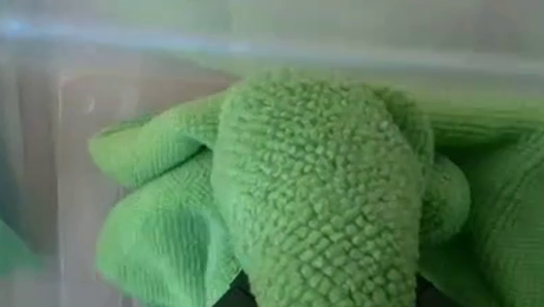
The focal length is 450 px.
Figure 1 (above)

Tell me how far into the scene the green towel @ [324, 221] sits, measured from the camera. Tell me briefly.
Around 6.7 cm.
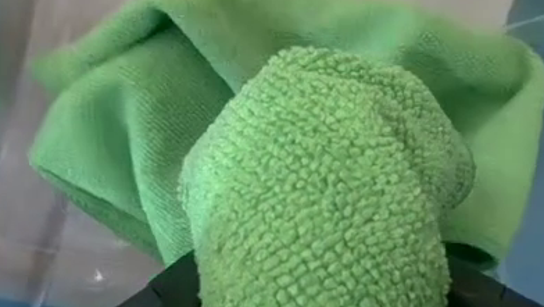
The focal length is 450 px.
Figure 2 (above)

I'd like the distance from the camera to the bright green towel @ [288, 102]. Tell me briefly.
Its depth is about 7.8 cm.
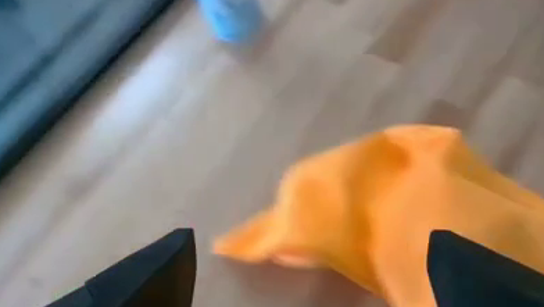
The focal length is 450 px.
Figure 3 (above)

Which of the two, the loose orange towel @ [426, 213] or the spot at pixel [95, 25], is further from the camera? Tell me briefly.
The spot at pixel [95, 25].
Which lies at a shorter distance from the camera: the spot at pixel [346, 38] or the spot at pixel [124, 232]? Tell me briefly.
Closer: the spot at pixel [124, 232]
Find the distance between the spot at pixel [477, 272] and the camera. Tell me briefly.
Its depth is about 8.3 cm.
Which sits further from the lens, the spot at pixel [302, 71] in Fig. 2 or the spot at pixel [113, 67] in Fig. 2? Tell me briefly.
It's the spot at pixel [113, 67] in Fig. 2.
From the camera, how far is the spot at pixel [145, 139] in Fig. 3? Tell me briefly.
It's roughly 44.5 cm from the lens.
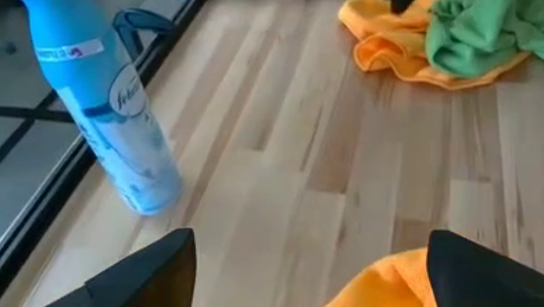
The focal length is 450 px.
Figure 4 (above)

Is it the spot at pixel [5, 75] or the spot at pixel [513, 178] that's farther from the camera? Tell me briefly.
The spot at pixel [5, 75] is further.
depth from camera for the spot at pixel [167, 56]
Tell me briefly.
Somewhere near 61.9 cm.
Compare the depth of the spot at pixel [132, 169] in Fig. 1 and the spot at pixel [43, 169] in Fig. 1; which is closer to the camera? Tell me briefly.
That would be the spot at pixel [132, 169] in Fig. 1.
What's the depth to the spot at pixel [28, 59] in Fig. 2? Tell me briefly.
Around 19.2 cm.
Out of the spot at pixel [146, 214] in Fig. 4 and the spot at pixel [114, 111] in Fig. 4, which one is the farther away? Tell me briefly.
It would be the spot at pixel [146, 214] in Fig. 4.
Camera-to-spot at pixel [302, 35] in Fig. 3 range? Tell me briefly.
Approximately 47.4 cm.
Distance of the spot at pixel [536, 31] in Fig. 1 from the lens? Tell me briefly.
About 17.1 cm.
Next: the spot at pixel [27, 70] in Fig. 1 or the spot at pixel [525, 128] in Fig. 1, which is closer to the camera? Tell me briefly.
The spot at pixel [525, 128] in Fig. 1 is closer.
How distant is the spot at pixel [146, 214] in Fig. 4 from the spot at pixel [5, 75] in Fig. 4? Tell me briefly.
They're about 241.3 cm apart.
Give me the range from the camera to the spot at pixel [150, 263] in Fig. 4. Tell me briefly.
Looks like 8.3 cm.
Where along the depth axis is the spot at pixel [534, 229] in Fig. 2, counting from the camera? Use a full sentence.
The spot at pixel [534, 229] in Fig. 2 sits about 26.5 cm away.
